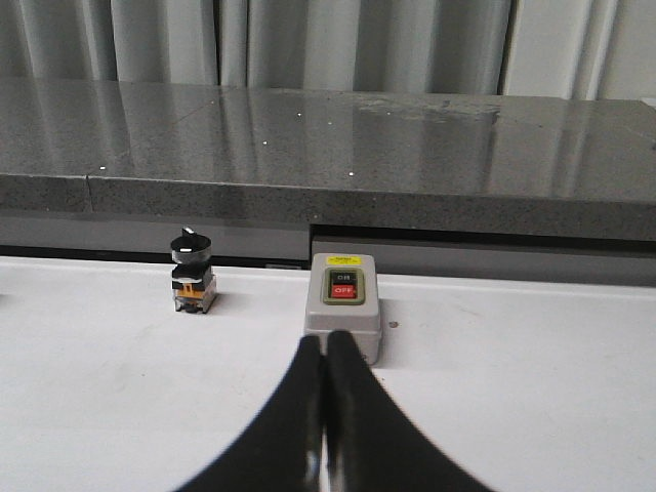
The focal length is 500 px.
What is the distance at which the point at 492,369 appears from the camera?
40.2 cm

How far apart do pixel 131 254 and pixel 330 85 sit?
2.174 ft

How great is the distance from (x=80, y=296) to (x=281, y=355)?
21.2cm

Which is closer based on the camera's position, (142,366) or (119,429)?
(119,429)

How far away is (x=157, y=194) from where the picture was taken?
1.663ft

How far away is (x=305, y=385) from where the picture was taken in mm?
87

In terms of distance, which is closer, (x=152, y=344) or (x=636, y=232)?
(x=152, y=344)

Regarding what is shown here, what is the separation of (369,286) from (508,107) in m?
0.639

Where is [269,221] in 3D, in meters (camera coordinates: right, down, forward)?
(-0.057, -0.013, 0.517)

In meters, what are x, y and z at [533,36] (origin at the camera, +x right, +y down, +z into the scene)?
(0.409, -0.387, 0.997)

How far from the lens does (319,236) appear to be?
532mm

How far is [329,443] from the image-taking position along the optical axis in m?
0.093

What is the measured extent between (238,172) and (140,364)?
0.223 meters

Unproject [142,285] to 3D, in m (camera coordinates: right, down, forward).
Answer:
(-0.181, 0.051, 0.505)

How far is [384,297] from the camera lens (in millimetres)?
495

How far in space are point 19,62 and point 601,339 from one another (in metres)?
1.201

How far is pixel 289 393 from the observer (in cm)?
8.5

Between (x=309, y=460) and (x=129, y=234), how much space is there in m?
0.518

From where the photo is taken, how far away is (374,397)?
84 mm

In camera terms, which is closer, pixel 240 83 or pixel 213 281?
pixel 213 281

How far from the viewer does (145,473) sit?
1.012ft

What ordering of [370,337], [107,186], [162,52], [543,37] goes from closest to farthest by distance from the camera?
1. [370,337]
2. [107,186]
3. [543,37]
4. [162,52]

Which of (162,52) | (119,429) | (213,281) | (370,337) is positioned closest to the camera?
(119,429)
